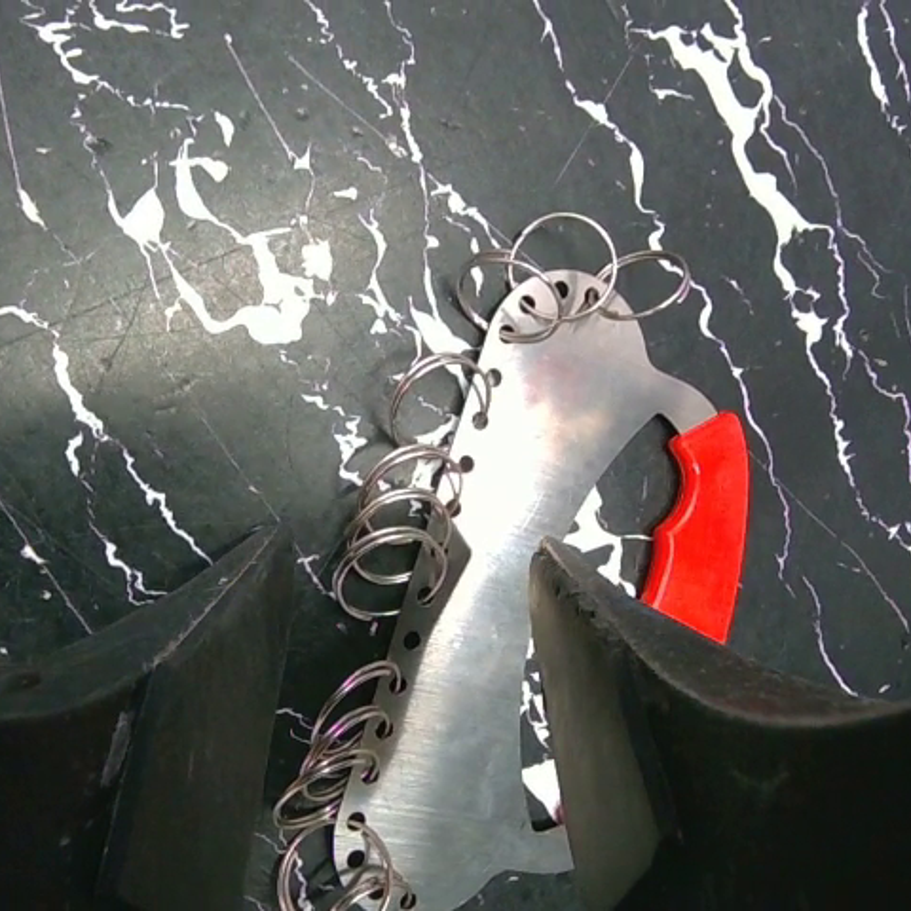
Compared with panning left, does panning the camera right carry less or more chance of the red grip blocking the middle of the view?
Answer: more
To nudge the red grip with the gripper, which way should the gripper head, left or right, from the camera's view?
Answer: right
